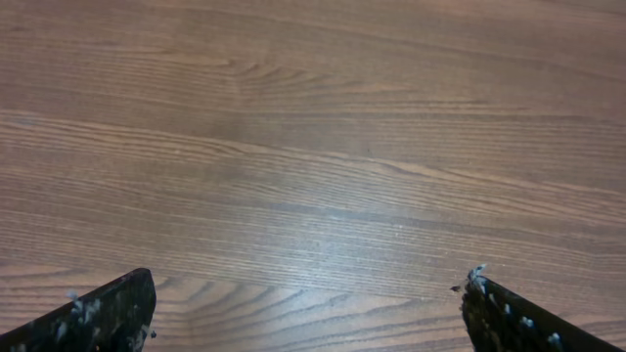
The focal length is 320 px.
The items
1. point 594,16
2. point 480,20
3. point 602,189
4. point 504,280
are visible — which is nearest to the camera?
point 504,280

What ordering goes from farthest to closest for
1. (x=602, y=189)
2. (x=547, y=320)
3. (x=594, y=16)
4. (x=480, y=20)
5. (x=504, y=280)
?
(x=594, y=16) > (x=480, y=20) > (x=602, y=189) > (x=504, y=280) > (x=547, y=320)

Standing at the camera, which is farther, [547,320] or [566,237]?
[566,237]

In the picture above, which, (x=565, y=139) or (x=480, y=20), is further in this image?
(x=480, y=20)

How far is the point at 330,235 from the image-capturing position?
0.353m

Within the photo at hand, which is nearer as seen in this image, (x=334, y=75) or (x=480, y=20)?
(x=334, y=75)

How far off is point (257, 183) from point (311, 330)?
166 millimetres

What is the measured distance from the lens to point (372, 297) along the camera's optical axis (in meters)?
0.334

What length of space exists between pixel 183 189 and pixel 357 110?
0.777 ft

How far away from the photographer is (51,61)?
1.266 ft

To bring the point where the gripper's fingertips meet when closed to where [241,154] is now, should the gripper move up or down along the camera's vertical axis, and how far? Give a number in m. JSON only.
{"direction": "up", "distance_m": 0.061}

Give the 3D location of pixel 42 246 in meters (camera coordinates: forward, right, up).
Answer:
(0.308, -0.266, -0.069)

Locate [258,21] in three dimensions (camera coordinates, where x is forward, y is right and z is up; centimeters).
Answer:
(45.8, -8.0, 22.6)

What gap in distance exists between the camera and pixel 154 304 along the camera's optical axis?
97mm

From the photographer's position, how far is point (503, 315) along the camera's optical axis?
0.077m

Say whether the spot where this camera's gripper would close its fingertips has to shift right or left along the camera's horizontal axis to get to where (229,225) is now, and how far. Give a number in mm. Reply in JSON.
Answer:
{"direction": "left", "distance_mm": 90}

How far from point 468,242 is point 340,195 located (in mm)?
160

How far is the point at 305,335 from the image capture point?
312 millimetres

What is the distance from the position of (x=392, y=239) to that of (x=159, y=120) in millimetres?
306

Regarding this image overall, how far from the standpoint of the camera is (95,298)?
7.2 cm

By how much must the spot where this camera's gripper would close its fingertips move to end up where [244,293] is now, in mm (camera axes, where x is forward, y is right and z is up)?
(223, -69, -84)

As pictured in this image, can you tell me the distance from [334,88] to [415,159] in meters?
0.144

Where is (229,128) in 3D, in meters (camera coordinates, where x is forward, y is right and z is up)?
(0.385, -0.102, 0.059)

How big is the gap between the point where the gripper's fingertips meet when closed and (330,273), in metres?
0.252

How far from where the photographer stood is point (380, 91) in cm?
44.0

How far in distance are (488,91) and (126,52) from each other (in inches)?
19.93

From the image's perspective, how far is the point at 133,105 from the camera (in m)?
0.379
